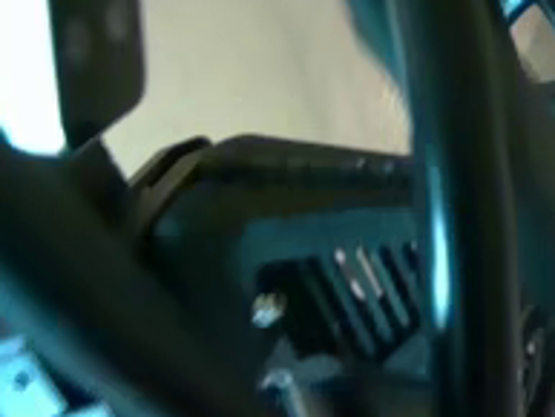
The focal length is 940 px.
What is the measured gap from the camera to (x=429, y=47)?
7.5 centimetres

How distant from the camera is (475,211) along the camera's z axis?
0.074m

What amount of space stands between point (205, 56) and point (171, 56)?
3.3 cm

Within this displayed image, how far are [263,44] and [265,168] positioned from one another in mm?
801

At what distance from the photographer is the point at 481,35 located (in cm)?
7.5

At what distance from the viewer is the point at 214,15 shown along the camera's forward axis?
99.4 cm

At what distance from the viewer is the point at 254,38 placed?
3.262ft

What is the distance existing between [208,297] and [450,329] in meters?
0.119

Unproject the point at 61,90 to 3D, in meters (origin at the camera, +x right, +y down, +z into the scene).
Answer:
(-0.038, -0.022, 0.186)

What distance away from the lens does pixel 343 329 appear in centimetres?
20.0

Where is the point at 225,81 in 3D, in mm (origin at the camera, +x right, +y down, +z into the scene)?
(-47, -129, 988)

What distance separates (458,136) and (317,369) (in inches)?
5.20

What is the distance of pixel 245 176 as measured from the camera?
0.679 feet

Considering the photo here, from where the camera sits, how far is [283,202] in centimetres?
19.1

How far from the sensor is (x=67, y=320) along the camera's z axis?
0.067 metres

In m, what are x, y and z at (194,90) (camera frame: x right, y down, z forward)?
(-0.077, -0.119, 0.985)
